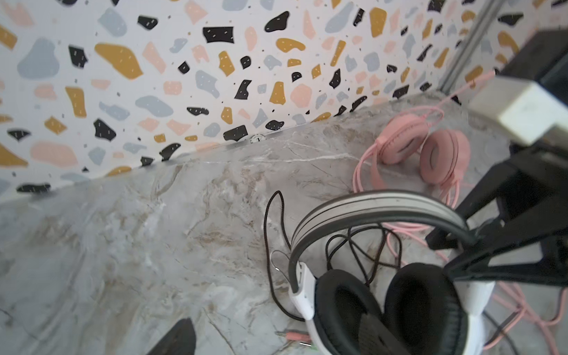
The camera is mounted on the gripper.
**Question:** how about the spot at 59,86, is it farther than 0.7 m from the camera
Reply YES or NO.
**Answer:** NO.

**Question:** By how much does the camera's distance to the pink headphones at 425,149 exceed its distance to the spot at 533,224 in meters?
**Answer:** 0.345

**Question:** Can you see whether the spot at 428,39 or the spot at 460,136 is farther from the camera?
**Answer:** spot at 428,39

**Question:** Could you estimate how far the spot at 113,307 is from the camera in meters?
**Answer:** 0.313

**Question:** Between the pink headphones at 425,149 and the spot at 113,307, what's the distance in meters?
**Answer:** 0.607

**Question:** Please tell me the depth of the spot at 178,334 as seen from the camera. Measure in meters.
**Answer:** 0.074

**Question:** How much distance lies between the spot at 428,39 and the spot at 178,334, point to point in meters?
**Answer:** 0.780

